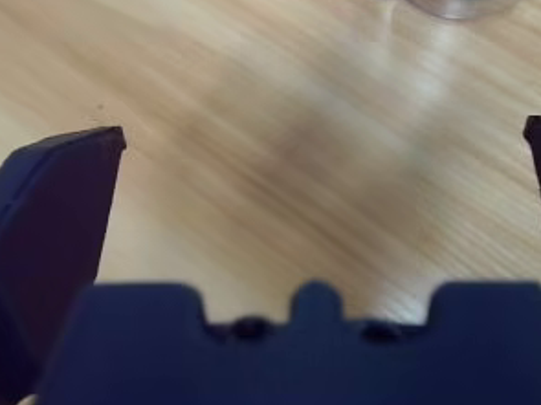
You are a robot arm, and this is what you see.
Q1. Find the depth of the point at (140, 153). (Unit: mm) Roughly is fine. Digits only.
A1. 243

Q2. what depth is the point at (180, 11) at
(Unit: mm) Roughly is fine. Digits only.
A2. 246

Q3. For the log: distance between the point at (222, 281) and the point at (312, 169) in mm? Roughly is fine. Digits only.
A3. 60

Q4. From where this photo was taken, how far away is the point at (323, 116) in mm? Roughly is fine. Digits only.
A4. 232

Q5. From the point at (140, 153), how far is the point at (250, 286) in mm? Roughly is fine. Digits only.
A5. 76

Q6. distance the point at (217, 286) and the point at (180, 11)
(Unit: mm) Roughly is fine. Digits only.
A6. 124

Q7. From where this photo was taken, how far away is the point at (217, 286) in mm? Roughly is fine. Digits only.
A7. 232

